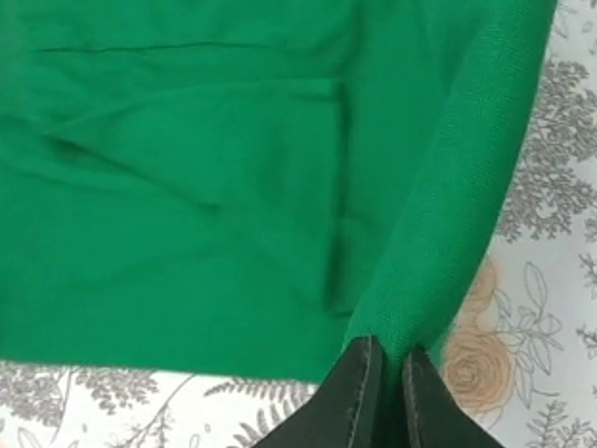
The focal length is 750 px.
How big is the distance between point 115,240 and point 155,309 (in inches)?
1.49

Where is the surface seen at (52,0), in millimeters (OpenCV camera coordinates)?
(-117, -107, 385)

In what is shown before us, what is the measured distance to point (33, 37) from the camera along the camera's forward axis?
1.259ft

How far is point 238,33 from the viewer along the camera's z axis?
14.26 inches

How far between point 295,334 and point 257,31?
0.14 meters

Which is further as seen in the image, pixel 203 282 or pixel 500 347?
pixel 203 282

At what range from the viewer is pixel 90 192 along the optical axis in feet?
1.21

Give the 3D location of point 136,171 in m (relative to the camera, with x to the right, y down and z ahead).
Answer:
(-0.074, -0.024, 0.365)

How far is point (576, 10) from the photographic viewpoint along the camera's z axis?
33.5 centimetres

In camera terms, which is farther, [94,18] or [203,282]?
[94,18]

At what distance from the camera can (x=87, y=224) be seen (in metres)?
0.37

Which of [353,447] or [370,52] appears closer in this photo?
[353,447]

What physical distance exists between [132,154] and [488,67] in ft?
0.79

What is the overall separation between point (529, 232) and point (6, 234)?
0.24m

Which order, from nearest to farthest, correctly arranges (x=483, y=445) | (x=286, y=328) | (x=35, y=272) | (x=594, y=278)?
1. (x=483, y=445)
2. (x=594, y=278)
3. (x=286, y=328)
4. (x=35, y=272)

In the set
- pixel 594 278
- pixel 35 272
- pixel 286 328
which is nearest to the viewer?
pixel 594 278

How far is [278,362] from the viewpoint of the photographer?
1.119 feet

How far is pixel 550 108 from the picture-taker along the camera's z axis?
331mm

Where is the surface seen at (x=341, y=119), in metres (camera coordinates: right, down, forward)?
(0.021, -0.047, 0.345)

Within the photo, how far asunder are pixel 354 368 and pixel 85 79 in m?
0.29

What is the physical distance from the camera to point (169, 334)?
35.4cm

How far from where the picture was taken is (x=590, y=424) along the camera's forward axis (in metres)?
0.31

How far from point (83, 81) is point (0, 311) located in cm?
11.6
